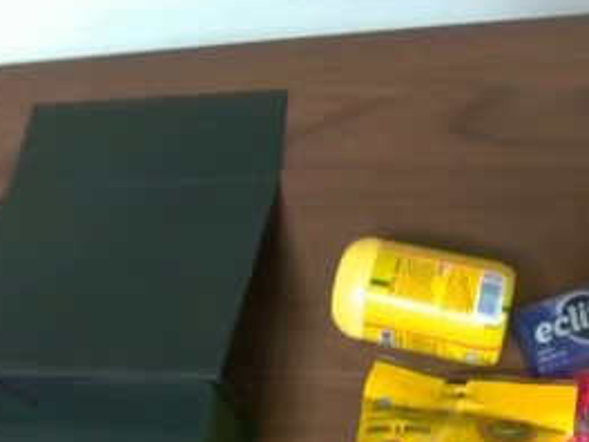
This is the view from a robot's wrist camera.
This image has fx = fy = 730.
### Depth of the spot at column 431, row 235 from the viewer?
About 450 millimetres from the camera.

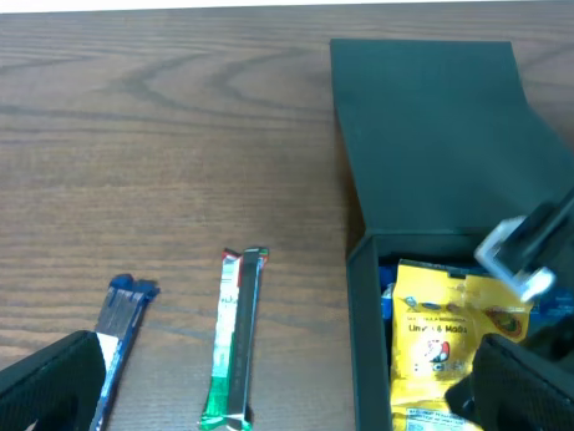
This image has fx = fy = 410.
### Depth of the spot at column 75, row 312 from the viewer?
About 329 millimetres from the camera.

